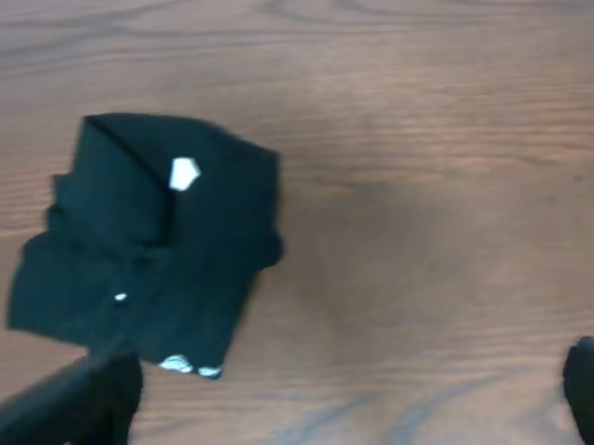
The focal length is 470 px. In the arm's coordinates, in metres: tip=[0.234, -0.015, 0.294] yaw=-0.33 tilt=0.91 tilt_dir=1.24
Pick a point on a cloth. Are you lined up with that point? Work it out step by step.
Cloth: at (153, 249)
Spot straight below the gripper: (353, 408)
Error right in the image: about -0.159 m
Error up in the image: about 0.113 m
Image right, in the arm's axes = (cos(yaw), sin(yaw)) = (cos(-0.33), sin(-0.33)) = (0.946, -0.324)
Image up, in the arm's axes = (-sin(yaw), cos(yaw)) = (0.324, 0.946)
Move = error right * image right + error up * image up = -0.159 * (0.946, -0.324) + 0.113 * (0.324, 0.946) = (-0.114, 0.158) m
Target = tip + move = (0.234, -0.015) + (-0.114, 0.158) = (0.120, 0.143) m
Distance to move = sqrt((-0.114)^2 + 0.158^2) = 0.195 m
Lined up (within 0.02 m)? 0.195 >= 0.02, so no
